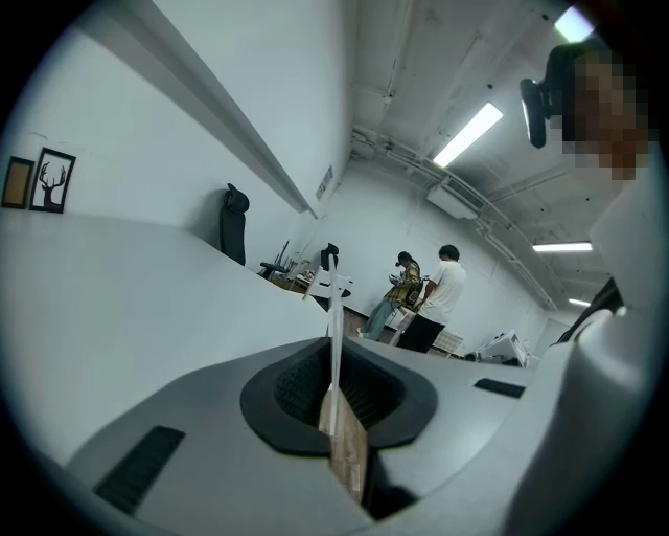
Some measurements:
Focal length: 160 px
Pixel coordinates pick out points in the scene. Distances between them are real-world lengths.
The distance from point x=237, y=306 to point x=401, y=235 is 2.96 meters.
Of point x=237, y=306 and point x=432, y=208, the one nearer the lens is point x=237, y=306.
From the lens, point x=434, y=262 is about 2.82 meters away.
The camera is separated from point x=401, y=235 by 2.82 meters.
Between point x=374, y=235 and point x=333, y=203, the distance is 0.97 meters.
